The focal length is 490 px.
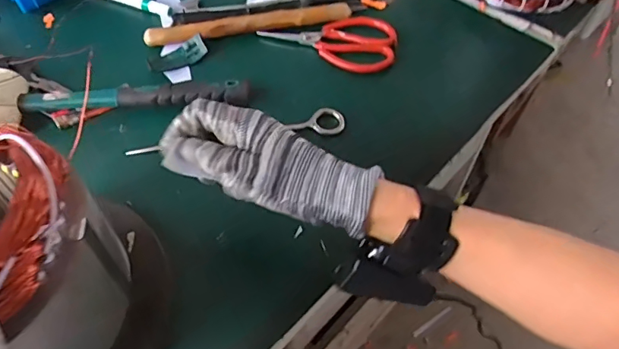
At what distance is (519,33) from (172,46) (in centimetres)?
41.0

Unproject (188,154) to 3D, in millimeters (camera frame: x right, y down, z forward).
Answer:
(-86, -15, 341)

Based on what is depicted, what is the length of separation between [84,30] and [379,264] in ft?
1.581

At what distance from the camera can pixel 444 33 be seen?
1.914 ft

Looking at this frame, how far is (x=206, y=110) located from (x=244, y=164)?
0.047 m

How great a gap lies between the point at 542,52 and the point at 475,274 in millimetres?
350

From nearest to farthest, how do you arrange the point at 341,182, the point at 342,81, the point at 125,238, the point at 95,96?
the point at 341,182, the point at 125,238, the point at 95,96, the point at 342,81

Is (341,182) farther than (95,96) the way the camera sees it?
No

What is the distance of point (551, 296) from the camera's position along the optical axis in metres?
0.328

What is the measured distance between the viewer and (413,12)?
60.1 cm

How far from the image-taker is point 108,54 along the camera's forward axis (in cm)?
57.9

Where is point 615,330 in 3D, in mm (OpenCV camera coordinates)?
(181, 91, 321)

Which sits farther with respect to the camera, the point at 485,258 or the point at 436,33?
the point at 436,33

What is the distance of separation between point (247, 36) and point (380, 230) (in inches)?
12.96

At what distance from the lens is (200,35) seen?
560mm

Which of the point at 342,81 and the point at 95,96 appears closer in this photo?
the point at 95,96

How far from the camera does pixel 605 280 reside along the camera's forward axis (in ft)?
1.073

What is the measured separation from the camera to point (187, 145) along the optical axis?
1.121ft

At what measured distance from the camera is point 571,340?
344mm

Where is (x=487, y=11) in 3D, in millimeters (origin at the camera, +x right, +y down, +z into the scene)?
(216, -201, 606)

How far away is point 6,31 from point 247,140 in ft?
1.535

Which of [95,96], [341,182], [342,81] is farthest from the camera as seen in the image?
[342,81]

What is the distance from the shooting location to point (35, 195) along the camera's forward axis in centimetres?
25.9
